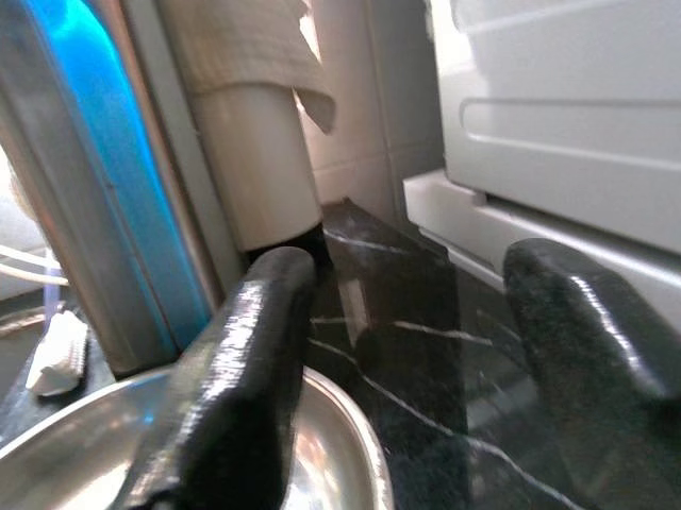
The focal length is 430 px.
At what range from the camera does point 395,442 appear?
19.7 cm

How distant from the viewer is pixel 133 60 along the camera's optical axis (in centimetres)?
22.3

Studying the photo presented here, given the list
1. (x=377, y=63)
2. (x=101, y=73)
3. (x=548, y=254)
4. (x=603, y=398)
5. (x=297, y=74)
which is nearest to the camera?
(x=603, y=398)

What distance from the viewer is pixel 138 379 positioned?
8.67 inches

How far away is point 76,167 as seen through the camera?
0.755 feet

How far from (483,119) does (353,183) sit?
257mm

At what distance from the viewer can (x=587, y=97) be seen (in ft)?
0.780

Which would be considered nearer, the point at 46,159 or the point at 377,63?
the point at 46,159

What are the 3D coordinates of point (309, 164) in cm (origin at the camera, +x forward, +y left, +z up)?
(44.5, 3.1, 8.7)

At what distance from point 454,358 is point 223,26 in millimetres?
280

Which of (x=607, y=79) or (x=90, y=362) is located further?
(x=90, y=362)

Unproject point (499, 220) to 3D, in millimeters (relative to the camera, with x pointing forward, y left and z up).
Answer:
(329, -125, 21)

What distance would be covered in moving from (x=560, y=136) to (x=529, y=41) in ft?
0.206

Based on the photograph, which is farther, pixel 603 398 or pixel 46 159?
pixel 46 159

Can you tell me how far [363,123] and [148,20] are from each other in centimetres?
34.6

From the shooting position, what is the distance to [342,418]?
0.592 ft

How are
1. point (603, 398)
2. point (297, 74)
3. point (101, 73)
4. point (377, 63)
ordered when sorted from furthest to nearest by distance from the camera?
point (377, 63), point (297, 74), point (101, 73), point (603, 398)

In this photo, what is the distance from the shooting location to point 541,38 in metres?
0.256

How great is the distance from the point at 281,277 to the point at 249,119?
298 millimetres

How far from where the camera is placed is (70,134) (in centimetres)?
22.4

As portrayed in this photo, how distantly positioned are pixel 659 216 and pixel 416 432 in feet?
0.550

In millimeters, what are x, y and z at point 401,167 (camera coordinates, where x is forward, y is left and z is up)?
(575, -85, 108)

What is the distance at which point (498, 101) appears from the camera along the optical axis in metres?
0.302
